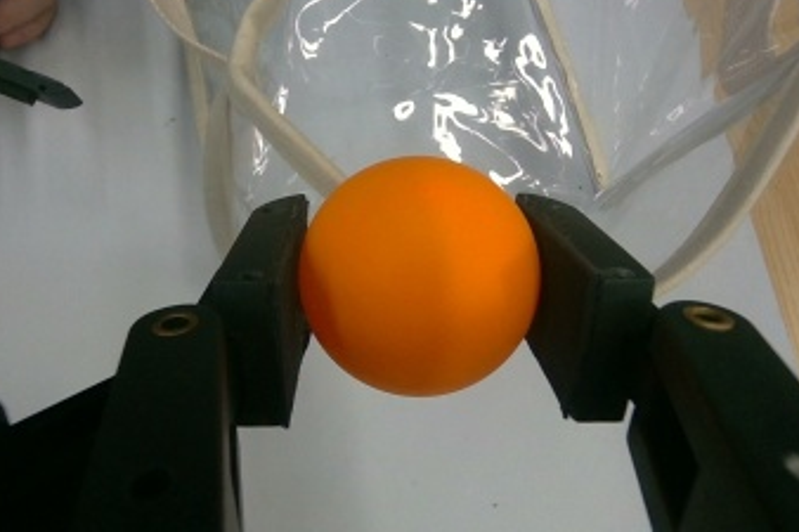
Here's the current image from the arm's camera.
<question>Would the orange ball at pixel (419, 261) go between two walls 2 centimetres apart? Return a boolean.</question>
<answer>false</answer>
